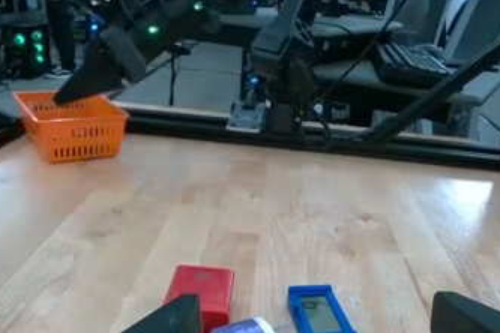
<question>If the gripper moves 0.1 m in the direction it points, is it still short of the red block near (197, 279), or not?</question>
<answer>Yes</answer>
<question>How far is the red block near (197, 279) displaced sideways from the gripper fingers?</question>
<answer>Probably 2.5 in to the left.</answer>
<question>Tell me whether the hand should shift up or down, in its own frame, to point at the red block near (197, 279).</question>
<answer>The gripper should go down.</answer>
